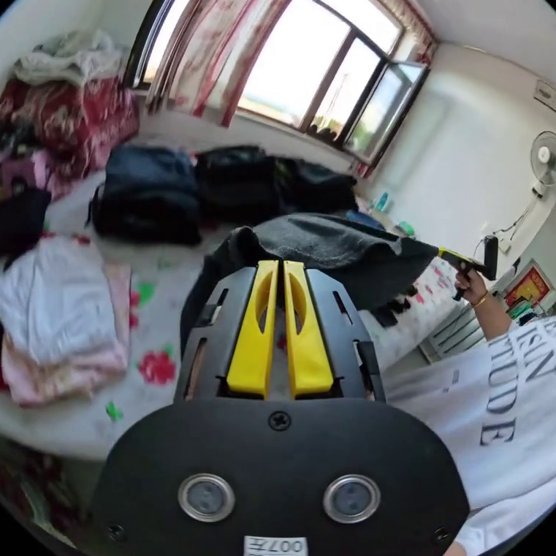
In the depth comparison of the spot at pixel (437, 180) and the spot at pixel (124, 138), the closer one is the spot at pixel (124, 138).
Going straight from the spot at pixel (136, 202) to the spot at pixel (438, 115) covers 2.69 m.
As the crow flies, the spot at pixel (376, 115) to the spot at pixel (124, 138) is 2.72 m.
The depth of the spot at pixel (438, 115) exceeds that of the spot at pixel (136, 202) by 0.82 m.
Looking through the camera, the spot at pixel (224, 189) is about 0.67 m away.
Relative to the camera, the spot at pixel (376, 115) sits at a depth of 1.88 m.
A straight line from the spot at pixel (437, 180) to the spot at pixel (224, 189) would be 2.23 m long.
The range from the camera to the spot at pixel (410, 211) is 2.01 m.
